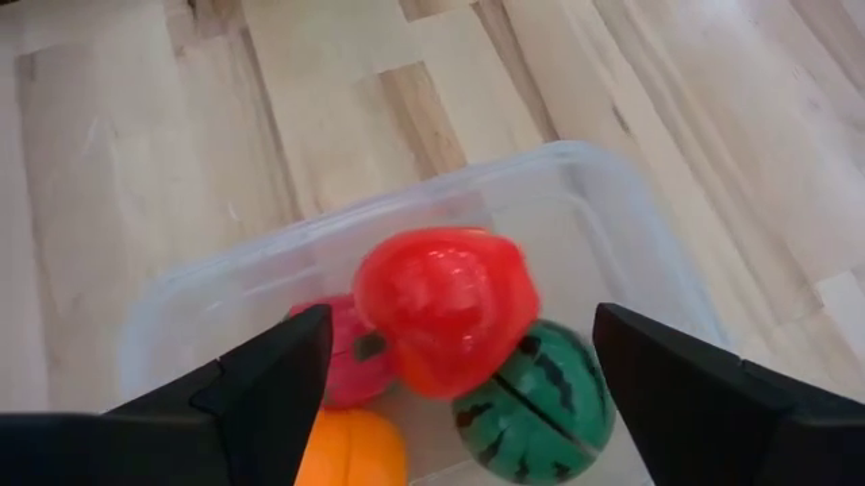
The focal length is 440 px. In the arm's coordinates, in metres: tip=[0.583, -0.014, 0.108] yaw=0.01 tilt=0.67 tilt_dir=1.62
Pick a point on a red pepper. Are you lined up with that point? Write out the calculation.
Red pepper: pixel (443, 304)
Where the gripper would land if lowered vertically: (469, 332)
Error right in the picture ≈ -0.007 m
Error up in the picture ≈ 0.008 m
Picture right, in the arm's axes = (cos(yaw), sin(yaw)) = (cos(0.01), sin(0.01)) = (1.000, 0.010)
Picture up, in the arm's axes = (-sin(yaw), cos(yaw)) = (-0.010, 1.000)
Move = error right × picture right + error up × picture up = -0.007 × (1.000, 0.010) + 0.008 × (-0.010, 1.000) = (-0.007, 0.008) m
New position = tip + move = (0.583, -0.014) + (-0.007, 0.008) = (0.576, -0.006) m
Length of the move = √((-0.007)² + 0.008²) = 0.011 m
Lined up (within 0.02 m)? 0.011 < 0.02, so yes
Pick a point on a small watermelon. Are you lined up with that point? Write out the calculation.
Small watermelon: pixel (531, 407)
Where the gripper would land if lowered vertically: (469, 332)
Error right in the picture ≈ 0.022 m
Error up in the picture ≈ -0.022 m
Picture right, in the arm's axes = (cos(yaw), sin(yaw)) = (cos(0.01), sin(0.01)) = (1.000, 0.010)
Picture up, in the arm's axes = (-sin(yaw), cos(yaw)) = (-0.010, 1.000)
Move = error right × picture right + error up × picture up = 0.022 × (1.000, 0.010) + (-0.022) × (-0.010, 1.000) = (0.022, -0.022) m
New position = tip + move = (0.583, -0.014) + (0.022, -0.022) = (0.605, -0.036) m
Length of the move = √(0.022² + (-0.022)²) = 0.031 m
Lined up (within 0.02 m)? 0.031 ≥ 0.02, so no
